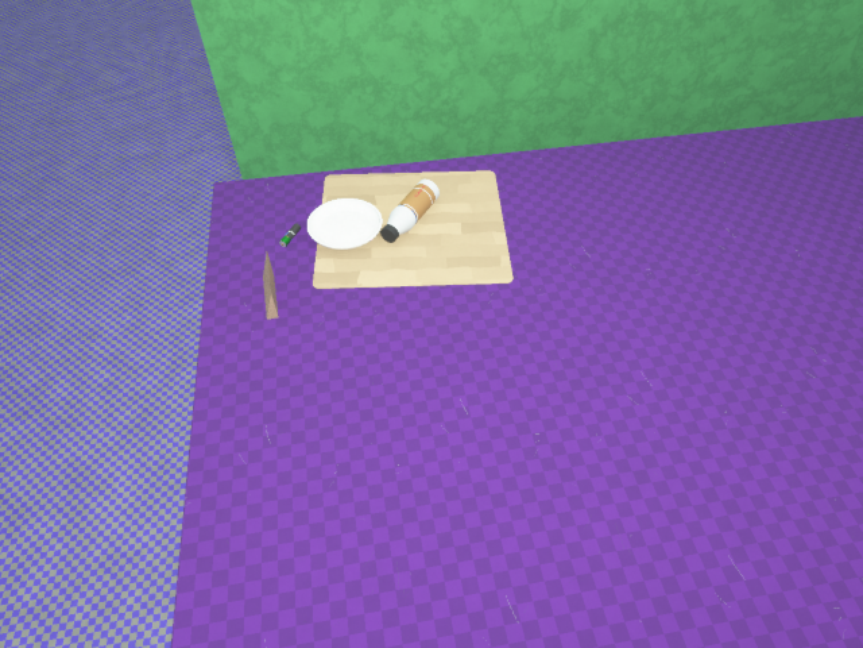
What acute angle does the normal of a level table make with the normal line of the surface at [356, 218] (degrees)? About 2°.
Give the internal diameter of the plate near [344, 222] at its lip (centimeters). About 12 cm.
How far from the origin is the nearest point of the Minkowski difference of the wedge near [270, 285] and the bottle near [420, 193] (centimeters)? About 19 cm.
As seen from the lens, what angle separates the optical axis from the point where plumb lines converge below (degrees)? About 40°.
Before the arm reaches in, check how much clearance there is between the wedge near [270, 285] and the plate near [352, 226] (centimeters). About 9 cm.
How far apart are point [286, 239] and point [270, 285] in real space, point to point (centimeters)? About 16 cm.
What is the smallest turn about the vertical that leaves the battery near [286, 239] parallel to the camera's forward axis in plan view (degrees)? About 23°.
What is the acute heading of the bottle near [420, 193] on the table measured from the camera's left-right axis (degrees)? About 61°.
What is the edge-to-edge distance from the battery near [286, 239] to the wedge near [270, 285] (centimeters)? About 7 cm.
